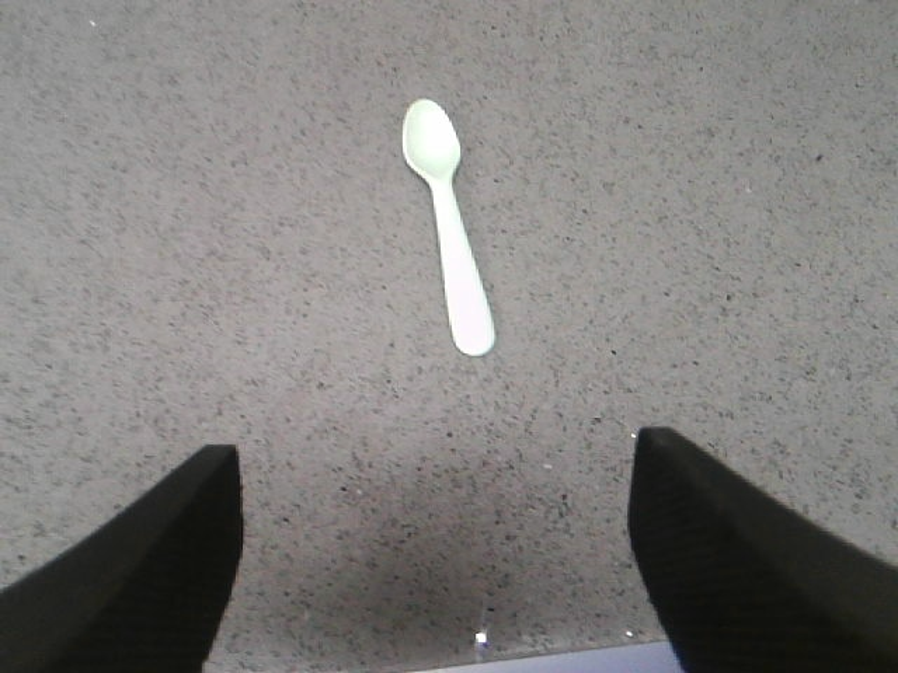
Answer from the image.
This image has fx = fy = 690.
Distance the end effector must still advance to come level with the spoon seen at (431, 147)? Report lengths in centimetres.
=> 30
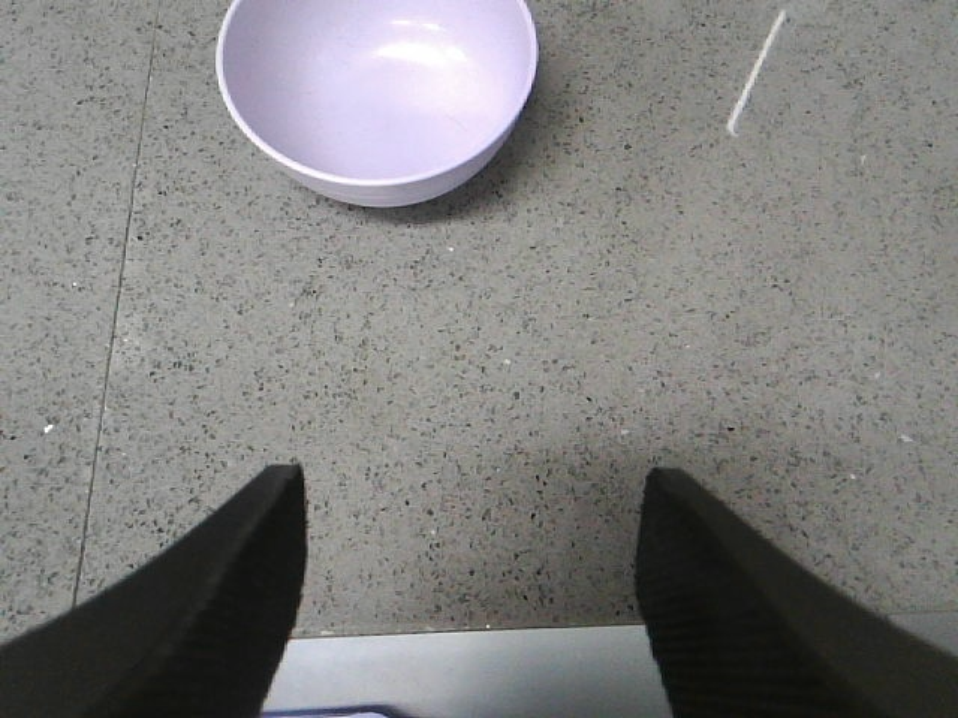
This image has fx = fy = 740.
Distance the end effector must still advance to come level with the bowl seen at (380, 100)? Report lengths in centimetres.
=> 27
